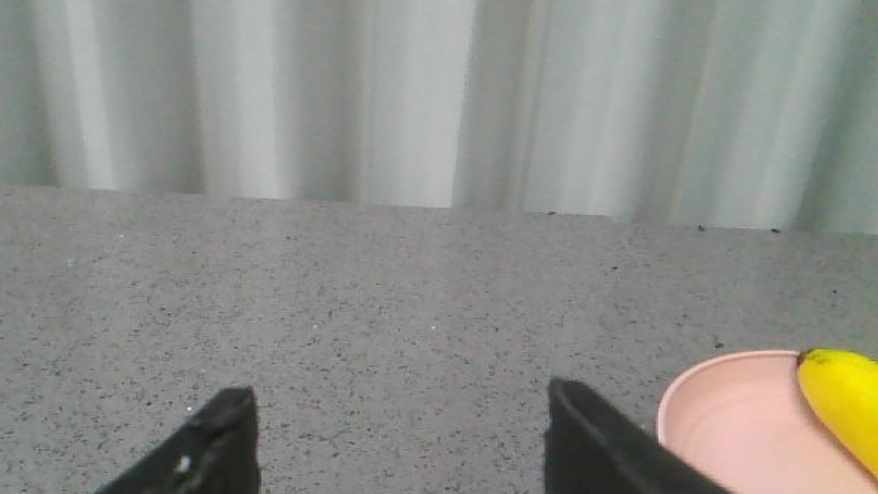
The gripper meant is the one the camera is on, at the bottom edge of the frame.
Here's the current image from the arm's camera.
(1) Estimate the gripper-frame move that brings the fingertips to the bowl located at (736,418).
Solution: Right: 183 millimetres, down: 146 millimetres and forward: 243 millimetres
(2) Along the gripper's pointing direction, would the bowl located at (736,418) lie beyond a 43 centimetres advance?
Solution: No
